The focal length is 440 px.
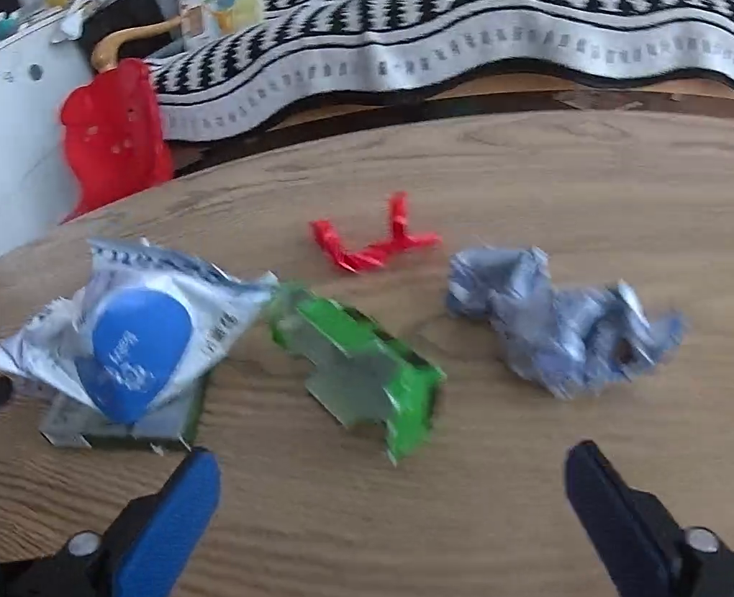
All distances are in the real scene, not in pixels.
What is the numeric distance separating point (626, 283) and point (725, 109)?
3.056ft

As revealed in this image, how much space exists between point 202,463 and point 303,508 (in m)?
0.05

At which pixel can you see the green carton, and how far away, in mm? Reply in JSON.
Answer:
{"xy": [370, 374], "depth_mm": 131}

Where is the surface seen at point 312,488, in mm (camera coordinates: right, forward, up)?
(-19, 142, -65)

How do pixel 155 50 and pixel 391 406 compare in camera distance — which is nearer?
pixel 391 406

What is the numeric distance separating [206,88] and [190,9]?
612mm

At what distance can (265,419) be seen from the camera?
168 mm

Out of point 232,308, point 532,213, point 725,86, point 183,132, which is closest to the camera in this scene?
point 232,308

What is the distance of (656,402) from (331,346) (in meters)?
0.12

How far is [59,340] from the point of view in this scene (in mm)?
142

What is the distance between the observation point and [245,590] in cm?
12.0

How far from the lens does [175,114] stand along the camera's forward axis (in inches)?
35.22

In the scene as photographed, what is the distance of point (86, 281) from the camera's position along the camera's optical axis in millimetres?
305

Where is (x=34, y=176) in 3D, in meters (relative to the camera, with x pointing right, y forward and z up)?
(-1.110, 1.121, 0.424)

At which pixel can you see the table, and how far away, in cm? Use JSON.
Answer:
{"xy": [715, 204], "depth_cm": 18.5}

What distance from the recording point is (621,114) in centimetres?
27.3

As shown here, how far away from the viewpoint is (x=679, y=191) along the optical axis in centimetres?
19.9

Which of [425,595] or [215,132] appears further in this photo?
[215,132]

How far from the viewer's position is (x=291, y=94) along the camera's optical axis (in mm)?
836
